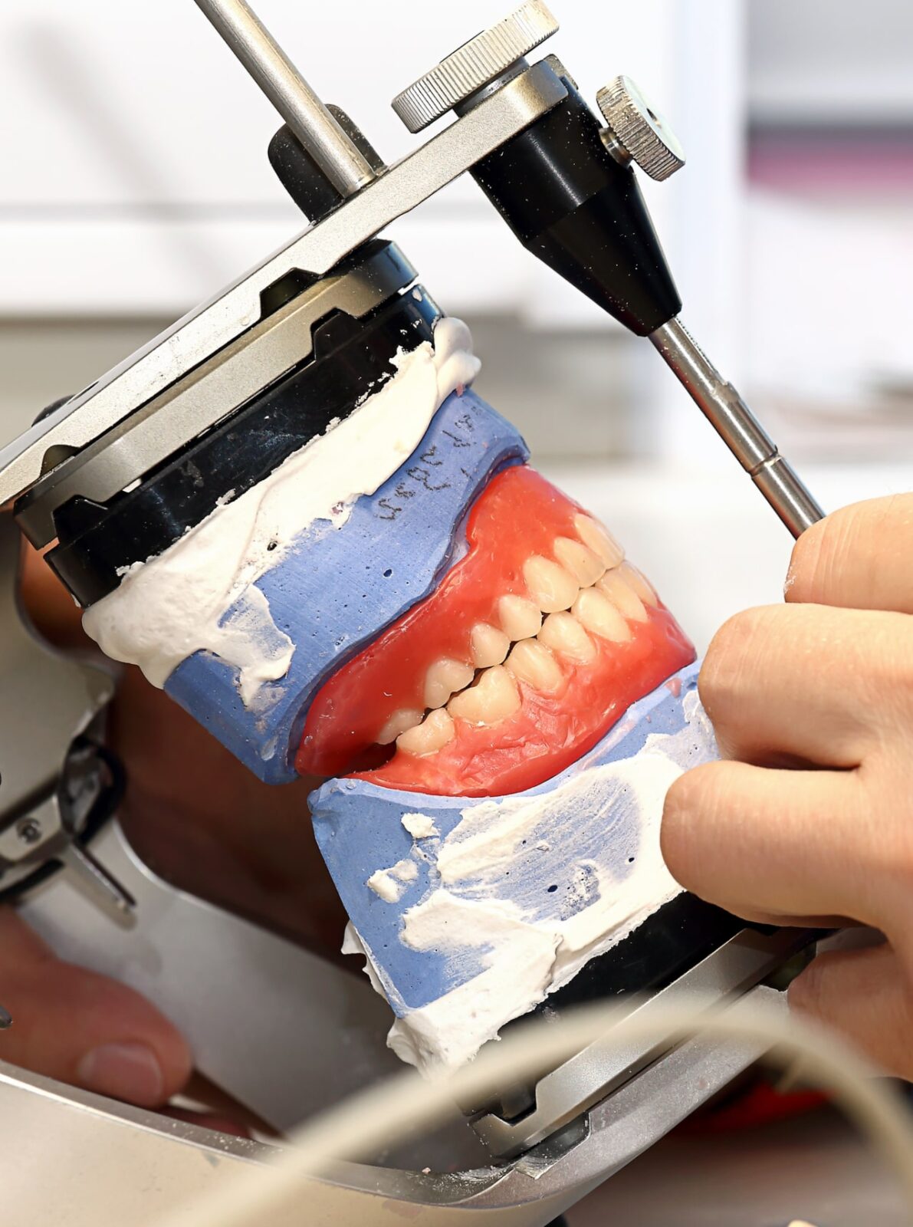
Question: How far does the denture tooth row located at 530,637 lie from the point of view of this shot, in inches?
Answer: The z-distance from the camera to the denture tooth row located at 530,637 is 10.0 in.

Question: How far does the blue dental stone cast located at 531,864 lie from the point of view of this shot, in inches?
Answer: The z-distance from the camera to the blue dental stone cast located at 531,864 is 9.5 in.

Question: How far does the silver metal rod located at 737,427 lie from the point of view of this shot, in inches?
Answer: The z-distance from the camera to the silver metal rod located at 737,427 is 9.8 in.

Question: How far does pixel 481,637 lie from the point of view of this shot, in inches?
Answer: The z-distance from the camera to pixel 481,637 is 9.8 in.

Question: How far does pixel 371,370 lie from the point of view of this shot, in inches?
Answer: The z-distance from the camera to pixel 371,370 is 9.4 in.

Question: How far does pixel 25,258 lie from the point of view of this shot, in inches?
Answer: The z-distance from the camera to pixel 25,258 is 12.8 in.

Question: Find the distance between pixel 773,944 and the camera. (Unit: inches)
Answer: The distance from the camera to pixel 773,944 is 9.7 in.

